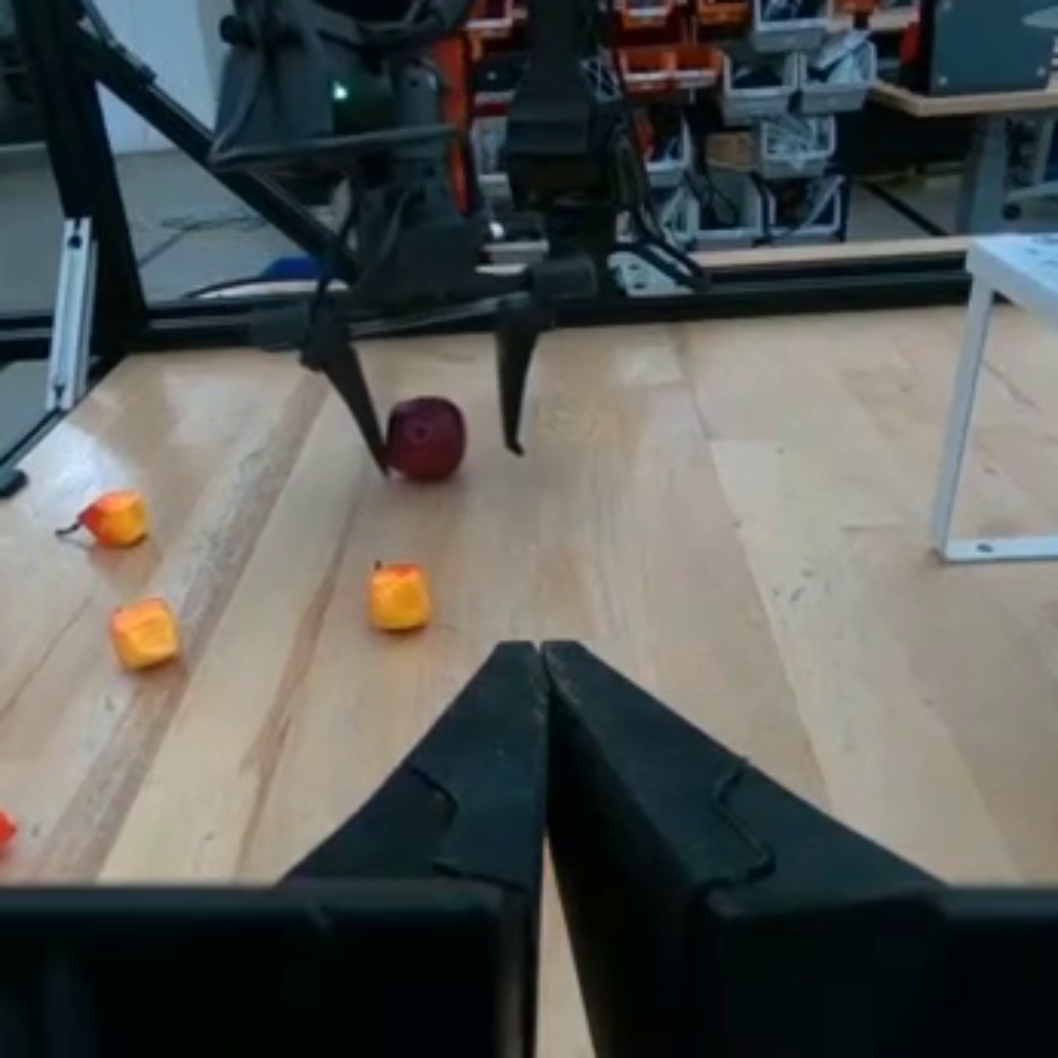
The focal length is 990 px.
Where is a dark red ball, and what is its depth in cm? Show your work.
Location: (427, 424)
Endpoints: (426, 397), (426, 479)
Size in pixels = 479 - 397 = 82 px
Physical size: about 4.4 cm
Distance = focal length * physical size / size in pixels = 990 * 4.4 / 82 = 53.1 cm
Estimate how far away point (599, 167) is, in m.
0.68
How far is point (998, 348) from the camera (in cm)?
63.5
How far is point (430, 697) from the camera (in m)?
0.38
